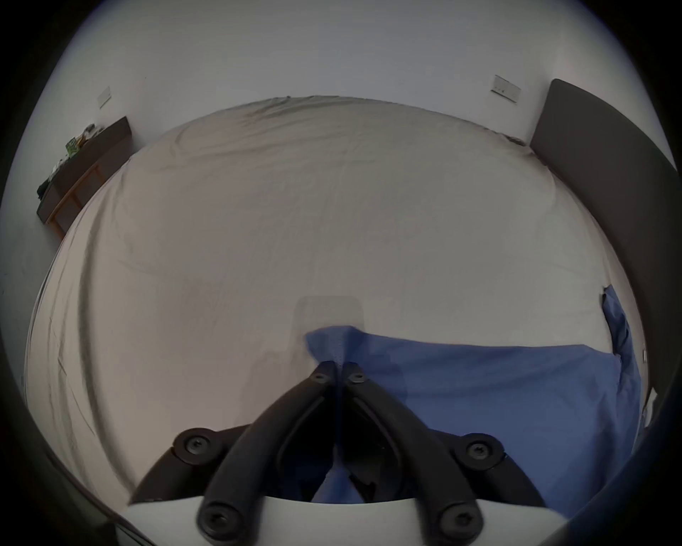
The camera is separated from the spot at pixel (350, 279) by 15 cm.
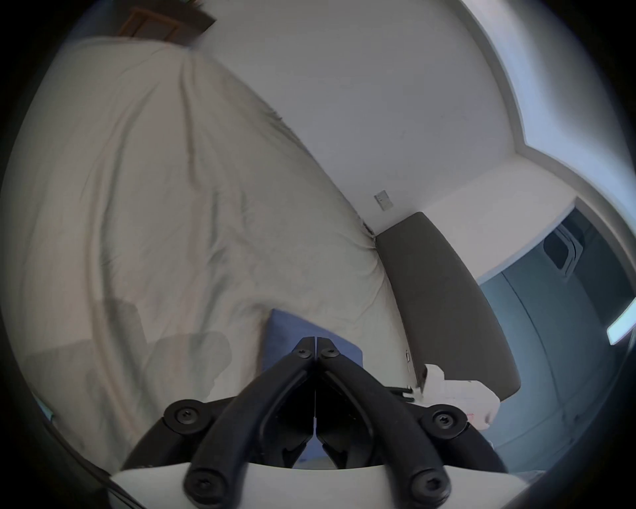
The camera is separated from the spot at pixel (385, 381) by 45 cm.
